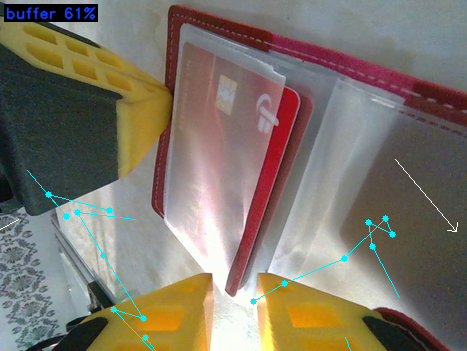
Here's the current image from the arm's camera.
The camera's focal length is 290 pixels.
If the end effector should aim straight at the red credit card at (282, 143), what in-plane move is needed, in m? Shift 0.013 m right and 0.045 m up.
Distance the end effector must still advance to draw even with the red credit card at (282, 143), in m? Approximately 0.011 m.
